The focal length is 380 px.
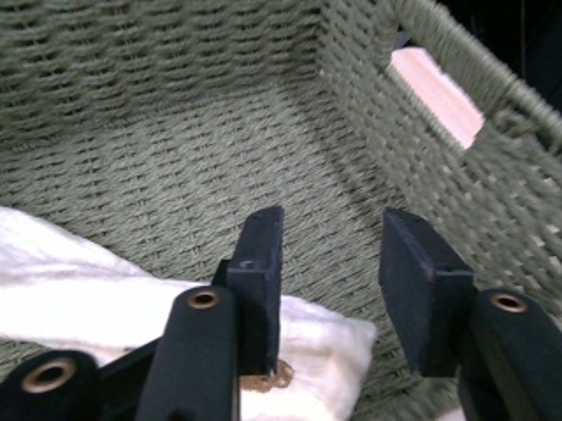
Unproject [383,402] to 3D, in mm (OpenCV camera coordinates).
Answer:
(50, 94, 184)

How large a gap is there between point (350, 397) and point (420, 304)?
0.335 ft

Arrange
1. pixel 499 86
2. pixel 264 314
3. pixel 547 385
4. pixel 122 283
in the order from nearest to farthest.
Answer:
pixel 547 385 < pixel 264 314 < pixel 499 86 < pixel 122 283

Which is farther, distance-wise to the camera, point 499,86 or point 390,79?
point 390,79

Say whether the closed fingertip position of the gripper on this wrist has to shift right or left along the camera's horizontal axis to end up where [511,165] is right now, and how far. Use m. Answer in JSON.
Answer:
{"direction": "right", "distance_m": 0.087}

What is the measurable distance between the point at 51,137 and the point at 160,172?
0.085 m

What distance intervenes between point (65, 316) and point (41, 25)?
164 millimetres

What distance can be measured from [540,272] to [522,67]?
3.667 feet

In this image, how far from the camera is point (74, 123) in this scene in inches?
10.71

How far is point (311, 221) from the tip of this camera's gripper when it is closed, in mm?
131

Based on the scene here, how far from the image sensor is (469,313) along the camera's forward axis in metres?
0.070

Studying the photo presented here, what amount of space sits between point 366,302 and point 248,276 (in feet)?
0.509

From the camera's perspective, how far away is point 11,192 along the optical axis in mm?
252

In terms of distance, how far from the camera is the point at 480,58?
15.7cm

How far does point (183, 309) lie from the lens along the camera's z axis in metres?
0.067

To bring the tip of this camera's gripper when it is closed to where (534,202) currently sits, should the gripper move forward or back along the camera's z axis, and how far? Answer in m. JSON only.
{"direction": "forward", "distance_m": 0.041}

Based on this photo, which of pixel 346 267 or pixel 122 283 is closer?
pixel 122 283

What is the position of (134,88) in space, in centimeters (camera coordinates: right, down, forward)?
(-10.3, -8.6, 27.0)

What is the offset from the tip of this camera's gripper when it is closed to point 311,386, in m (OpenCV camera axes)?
(0.001, 0.068, 0.052)

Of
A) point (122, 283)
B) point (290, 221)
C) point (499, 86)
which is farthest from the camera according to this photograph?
point (290, 221)

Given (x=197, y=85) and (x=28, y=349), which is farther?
(x=197, y=85)

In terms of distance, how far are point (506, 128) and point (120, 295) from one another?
183mm

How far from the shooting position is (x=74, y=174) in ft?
0.857

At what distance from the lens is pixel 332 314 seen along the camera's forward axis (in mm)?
169

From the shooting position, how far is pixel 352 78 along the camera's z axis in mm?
269

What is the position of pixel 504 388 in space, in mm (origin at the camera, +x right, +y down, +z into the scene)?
(33, 26, 54)

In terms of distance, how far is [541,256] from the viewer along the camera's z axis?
15.6cm
